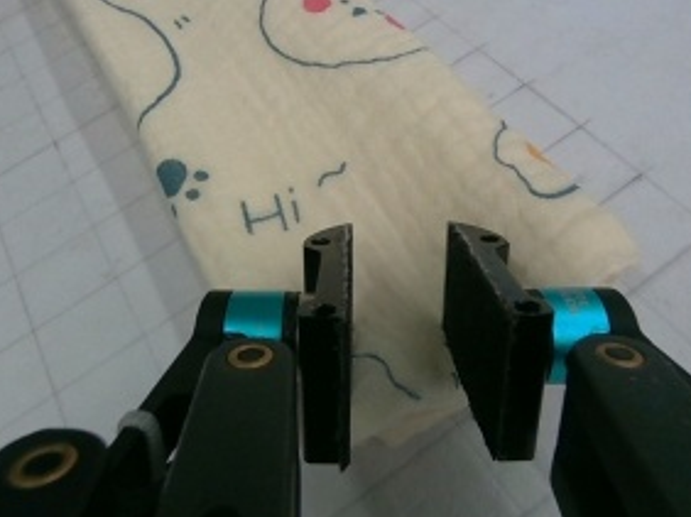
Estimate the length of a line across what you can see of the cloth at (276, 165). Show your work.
Physical span ≈ 8.2 cm
Edge pixels: (189, 247), (413, 37)
Apparent span = √((413 - 189)² + (247 - 37)²) = 307 px
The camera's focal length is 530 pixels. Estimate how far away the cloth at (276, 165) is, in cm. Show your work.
Distance from the camera = focal length · physical span / apparent span = 530 · 8.2 / 307 = 14.2 cm
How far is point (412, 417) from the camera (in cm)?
9.6
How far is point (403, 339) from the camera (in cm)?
9.7
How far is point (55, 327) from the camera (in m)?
0.132
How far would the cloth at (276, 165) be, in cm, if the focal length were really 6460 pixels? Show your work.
Distance from the camera = focal length · physical span / apparent span = 6460 · 8.2 / 307 = 172.5 cm
